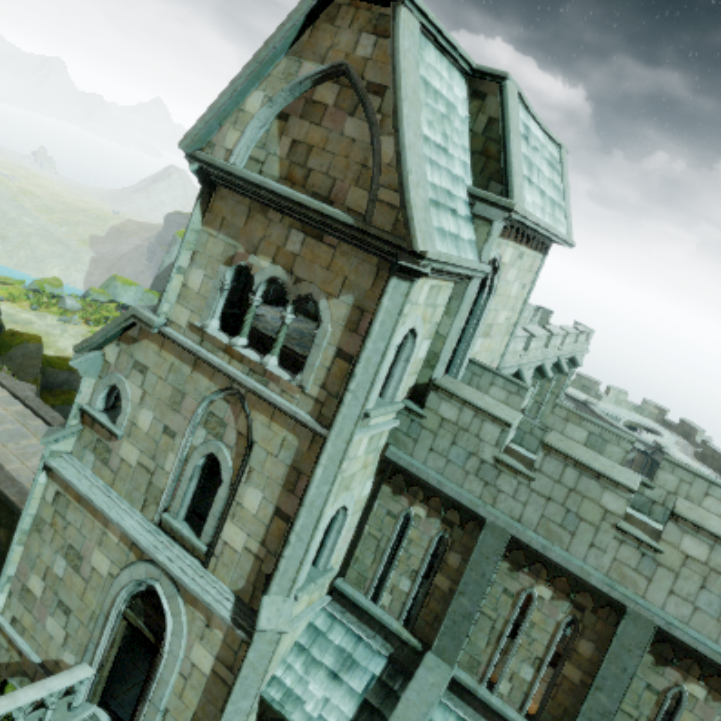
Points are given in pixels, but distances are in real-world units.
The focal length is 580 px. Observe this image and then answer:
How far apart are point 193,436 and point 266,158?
6.59 meters

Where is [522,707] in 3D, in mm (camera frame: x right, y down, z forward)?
(3542, 7258, 13178)

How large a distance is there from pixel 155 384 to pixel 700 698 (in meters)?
13.3

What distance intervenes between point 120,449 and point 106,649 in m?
4.53

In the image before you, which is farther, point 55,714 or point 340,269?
point 55,714

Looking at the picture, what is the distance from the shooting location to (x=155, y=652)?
1506 centimetres

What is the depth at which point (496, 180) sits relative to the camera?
12990 mm

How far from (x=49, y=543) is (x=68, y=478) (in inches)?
75.3

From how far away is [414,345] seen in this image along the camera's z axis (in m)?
13.2

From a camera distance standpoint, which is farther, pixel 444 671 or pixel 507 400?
pixel 507 400

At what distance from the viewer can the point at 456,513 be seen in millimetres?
13711

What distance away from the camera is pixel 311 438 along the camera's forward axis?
41.5 feet

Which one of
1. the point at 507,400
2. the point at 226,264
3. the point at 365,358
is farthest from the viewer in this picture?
the point at 507,400

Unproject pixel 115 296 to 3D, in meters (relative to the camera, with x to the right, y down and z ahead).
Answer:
(-22.37, -6.44, 57.73)

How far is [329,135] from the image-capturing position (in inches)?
471

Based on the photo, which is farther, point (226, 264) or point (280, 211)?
point (226, 264)

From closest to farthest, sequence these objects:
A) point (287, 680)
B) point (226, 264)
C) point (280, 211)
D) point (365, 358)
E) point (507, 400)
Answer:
point (365, 358)
point (280, 211)
point (226, 264)
point (287, 680)
point (507, 400)

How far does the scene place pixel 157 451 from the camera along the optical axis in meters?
15.0

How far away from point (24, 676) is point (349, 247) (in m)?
14.0

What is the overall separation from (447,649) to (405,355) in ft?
21.5

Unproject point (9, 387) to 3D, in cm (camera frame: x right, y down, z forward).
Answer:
(-1488, 85, 2811)

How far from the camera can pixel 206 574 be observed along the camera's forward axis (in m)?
14.2

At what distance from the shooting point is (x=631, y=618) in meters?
11.6
